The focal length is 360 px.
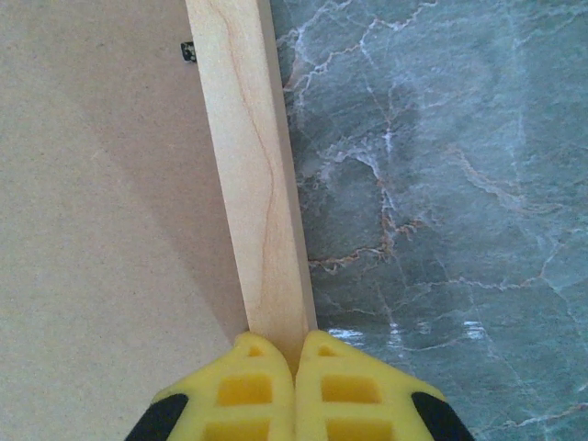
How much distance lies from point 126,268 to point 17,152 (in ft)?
0.14

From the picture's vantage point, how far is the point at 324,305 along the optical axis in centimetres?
10.2

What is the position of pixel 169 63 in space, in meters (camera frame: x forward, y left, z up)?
(0.090, 0.032, 0.039)

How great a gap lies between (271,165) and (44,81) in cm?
6.9

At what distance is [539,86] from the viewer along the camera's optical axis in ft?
0.26

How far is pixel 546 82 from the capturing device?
8.0 cm

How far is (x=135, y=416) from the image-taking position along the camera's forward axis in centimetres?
12.3

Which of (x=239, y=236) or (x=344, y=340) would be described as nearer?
(x=239, y=236)

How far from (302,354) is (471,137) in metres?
0.06

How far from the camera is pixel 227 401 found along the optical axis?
2.74 inches

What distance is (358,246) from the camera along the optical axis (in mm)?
96

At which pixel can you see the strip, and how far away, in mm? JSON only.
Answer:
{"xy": [253, 165], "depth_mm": 79}

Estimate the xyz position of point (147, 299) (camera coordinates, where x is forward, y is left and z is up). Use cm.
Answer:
(10.7, 4.5, -2.5)

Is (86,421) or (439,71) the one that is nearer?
(439,71)

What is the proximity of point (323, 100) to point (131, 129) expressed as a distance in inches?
2.02

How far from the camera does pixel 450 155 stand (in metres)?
0.09

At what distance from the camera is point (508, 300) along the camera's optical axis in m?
0.09
